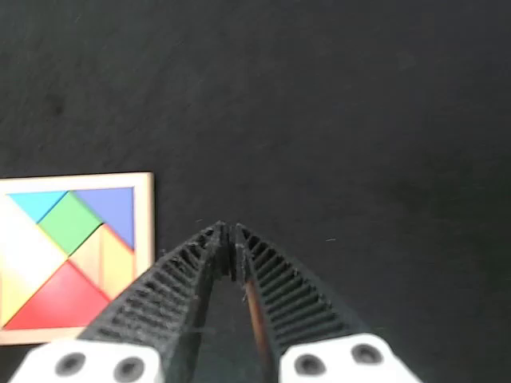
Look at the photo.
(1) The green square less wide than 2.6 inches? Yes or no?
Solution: yes
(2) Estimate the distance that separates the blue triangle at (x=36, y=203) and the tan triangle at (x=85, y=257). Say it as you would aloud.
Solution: two inches
